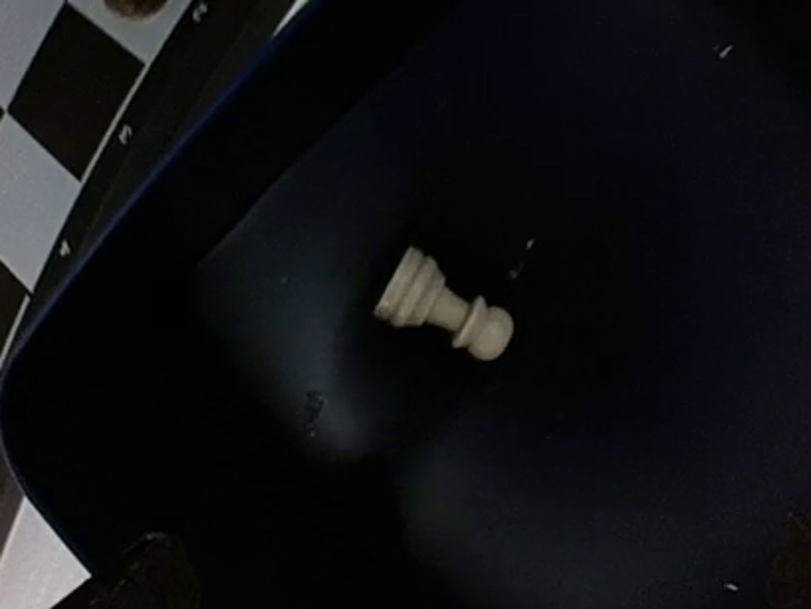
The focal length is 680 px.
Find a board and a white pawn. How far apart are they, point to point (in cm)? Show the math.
Board: pixel (22, 106), depth ≈ 13.8 cm
White pawn: pixel (415, 298), depth ≈ 13.2 cm
Gap across the image ≈ 10.8 cm
Depth gap = 13.8 - 13.2 = 0.6 cm
Straight-line distance = √(gap across the image² + depth gap²) = √(10.8² + 0.6²) = 10.8 cm
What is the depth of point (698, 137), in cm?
14.1
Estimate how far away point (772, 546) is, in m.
0.143
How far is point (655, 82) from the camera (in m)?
0.141
